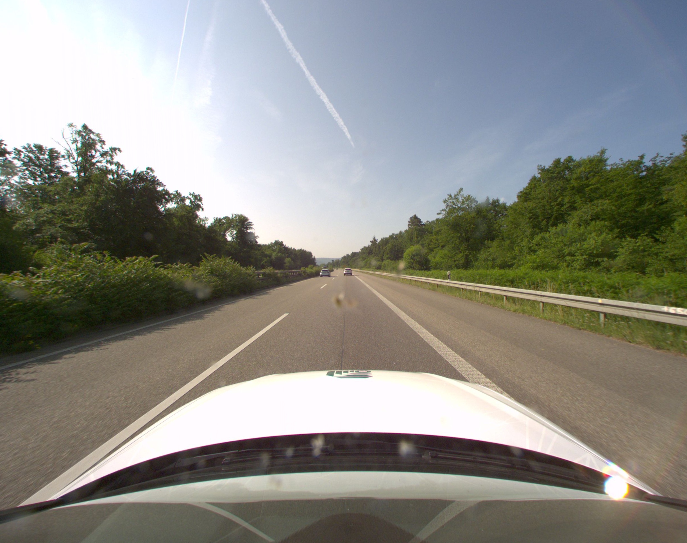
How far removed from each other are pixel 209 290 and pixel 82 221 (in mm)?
39590

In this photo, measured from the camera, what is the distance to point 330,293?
1704 centimetres

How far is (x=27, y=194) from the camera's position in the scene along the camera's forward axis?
51482mm

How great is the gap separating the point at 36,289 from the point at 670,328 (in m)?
13.0

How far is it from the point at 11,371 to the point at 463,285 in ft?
47.1

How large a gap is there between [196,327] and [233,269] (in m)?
11.6

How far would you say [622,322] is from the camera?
18.9 feet

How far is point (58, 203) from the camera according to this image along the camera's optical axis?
43.9 metres

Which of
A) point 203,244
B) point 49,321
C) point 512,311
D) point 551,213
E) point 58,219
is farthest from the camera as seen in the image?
point 203,244

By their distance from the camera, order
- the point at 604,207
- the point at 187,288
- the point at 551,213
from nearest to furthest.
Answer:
1. the point at 187,288
2. the point at 604,207
3. the point at 551,213

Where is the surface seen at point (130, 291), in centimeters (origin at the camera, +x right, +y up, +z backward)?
(-638, -60, -821)

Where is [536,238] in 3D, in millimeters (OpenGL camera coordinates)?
(20856, 3549, -29199)

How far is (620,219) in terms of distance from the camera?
28.9 metres

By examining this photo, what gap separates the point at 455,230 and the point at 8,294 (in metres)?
45.0

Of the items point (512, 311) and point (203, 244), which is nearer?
point (512, 311)

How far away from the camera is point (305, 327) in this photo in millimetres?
7211

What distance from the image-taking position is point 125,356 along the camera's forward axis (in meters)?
5.02

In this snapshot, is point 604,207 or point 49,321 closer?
point 49,321

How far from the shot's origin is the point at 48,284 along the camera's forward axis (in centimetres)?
657

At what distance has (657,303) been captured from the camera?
614 centimetres

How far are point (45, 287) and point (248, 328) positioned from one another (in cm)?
462

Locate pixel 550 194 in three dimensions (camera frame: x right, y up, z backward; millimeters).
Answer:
(27630, 10142, -35952)

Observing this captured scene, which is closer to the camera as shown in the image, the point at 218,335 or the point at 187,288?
the point at 218,335
